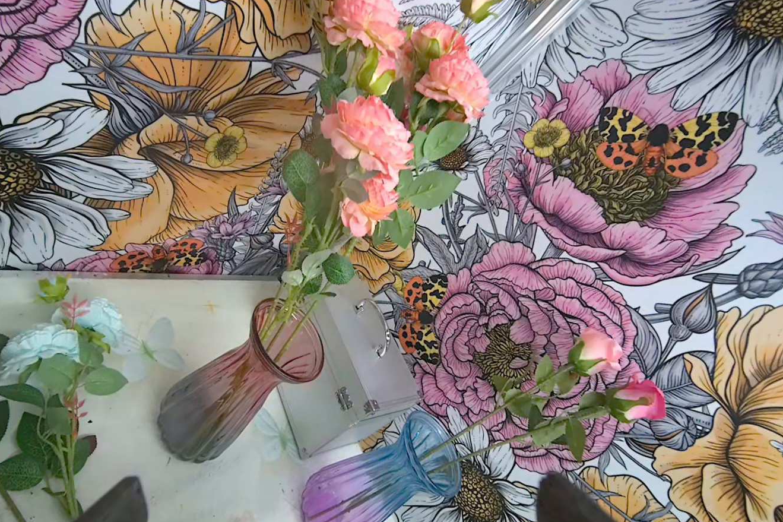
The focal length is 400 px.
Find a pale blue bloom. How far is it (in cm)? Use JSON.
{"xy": [32, 346], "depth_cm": 40.7}
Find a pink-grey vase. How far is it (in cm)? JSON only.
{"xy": [211, 405], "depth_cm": 46.3}
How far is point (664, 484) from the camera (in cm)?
56.3
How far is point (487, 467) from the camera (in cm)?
69.7
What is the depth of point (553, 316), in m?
0.644
